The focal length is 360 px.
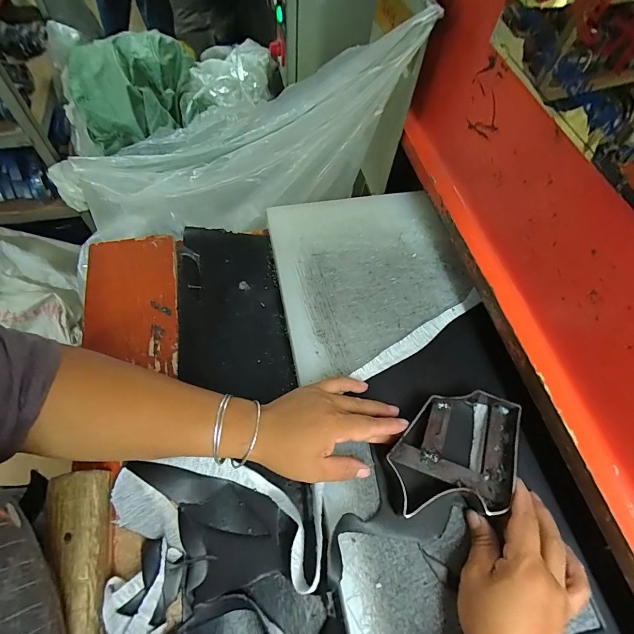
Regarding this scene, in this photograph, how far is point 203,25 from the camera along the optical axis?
1.822 meters

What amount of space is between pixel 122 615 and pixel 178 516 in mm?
79

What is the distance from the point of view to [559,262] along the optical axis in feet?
1.087

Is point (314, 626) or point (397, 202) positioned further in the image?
point (397, 202)

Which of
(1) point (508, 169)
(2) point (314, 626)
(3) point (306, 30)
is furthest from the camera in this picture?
(3) point (306, 30)

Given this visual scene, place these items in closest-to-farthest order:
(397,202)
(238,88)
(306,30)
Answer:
(397,202) → (306,30) → (238,88)

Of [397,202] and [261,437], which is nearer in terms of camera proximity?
[261,437]

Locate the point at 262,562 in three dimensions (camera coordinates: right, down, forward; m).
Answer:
(-0.052, 0.236, 0.340)

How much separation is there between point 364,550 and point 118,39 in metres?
1.087

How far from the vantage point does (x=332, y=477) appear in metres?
0.332

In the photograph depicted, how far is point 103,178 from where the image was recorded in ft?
2.103

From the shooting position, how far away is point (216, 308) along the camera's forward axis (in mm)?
462

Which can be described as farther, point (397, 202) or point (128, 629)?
point (397, 202)

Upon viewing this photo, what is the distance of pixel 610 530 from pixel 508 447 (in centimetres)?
9.2

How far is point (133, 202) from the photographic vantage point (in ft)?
1.990

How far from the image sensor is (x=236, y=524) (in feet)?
1.163

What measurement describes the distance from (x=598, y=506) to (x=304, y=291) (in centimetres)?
35.3

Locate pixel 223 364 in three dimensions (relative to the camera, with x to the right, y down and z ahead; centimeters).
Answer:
(-11.3, 5.8, 43.4)

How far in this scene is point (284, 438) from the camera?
0.322 m

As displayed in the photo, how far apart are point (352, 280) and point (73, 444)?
33.9 centimetres

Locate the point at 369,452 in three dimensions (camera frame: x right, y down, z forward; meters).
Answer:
(0.053, 0.140, 0.366)

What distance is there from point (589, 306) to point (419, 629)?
12.18 inches

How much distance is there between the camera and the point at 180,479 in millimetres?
352
